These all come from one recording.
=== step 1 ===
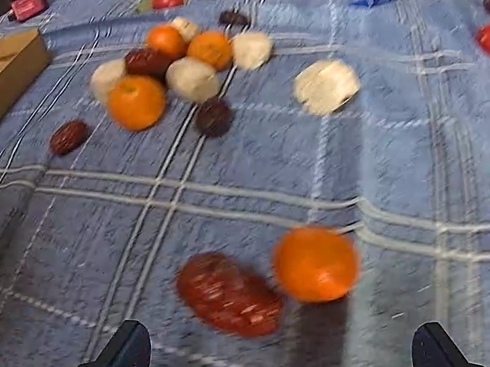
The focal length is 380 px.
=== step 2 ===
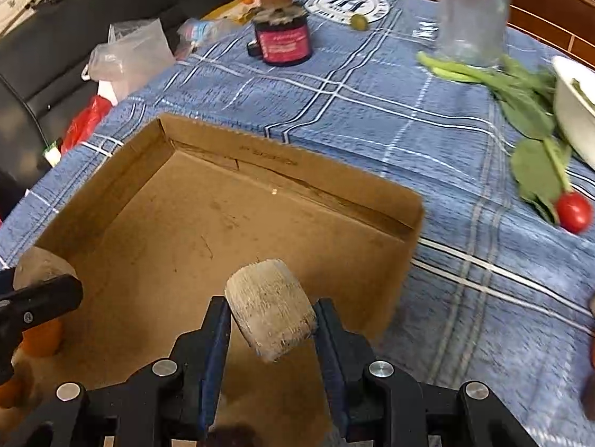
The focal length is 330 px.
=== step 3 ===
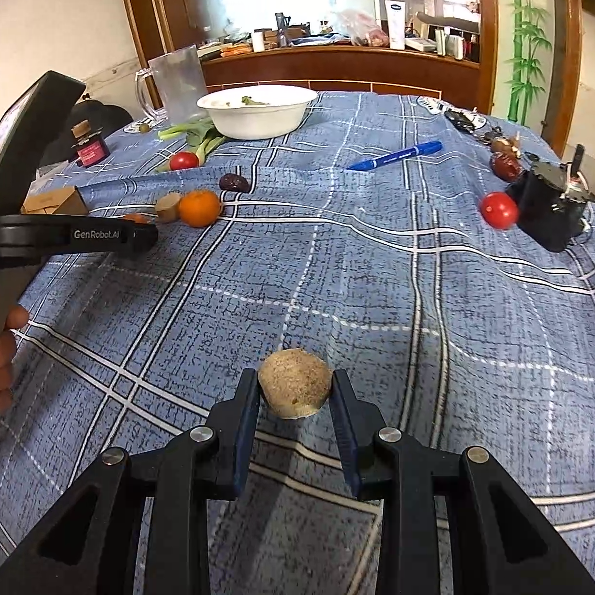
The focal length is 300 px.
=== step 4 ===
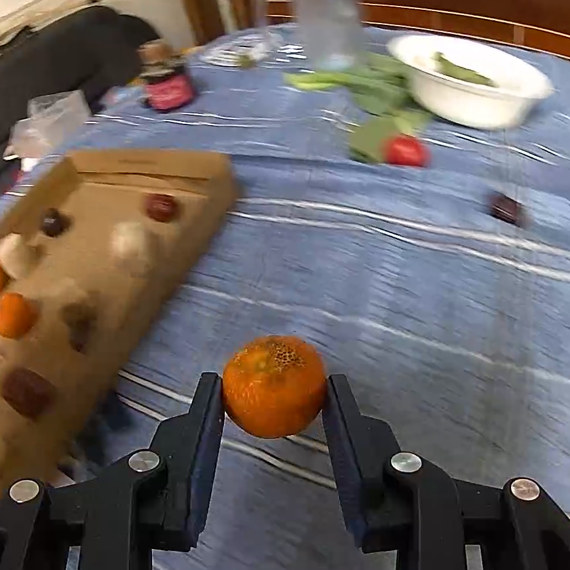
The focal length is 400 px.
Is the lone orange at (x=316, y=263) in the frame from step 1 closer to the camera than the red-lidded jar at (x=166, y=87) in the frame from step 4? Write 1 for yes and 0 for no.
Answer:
1
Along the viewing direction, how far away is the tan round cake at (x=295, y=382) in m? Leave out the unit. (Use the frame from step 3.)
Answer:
0.106
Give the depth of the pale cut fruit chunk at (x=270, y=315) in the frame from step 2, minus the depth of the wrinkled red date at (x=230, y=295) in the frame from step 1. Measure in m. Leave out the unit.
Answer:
-0.037
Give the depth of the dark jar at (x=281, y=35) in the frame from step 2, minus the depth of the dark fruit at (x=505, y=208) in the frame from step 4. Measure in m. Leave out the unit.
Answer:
0.056
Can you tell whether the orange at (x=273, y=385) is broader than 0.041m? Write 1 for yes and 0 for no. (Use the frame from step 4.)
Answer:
0
